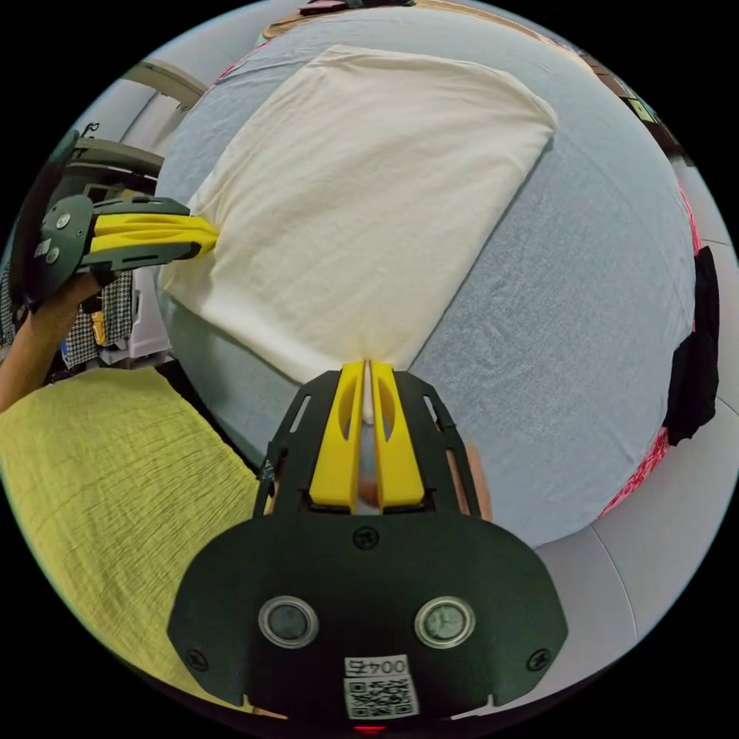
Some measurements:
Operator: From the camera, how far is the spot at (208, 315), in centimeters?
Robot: 24.1 centimeters
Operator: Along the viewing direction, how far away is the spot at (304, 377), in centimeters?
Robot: 25.7 centimeters
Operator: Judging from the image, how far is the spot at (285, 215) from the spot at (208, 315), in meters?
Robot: 0.169 meters
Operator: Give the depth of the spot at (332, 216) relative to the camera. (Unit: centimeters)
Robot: 20.1 centimeters
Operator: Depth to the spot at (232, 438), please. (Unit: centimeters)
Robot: 33.4 centimeters
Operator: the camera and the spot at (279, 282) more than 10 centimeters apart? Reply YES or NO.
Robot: YES
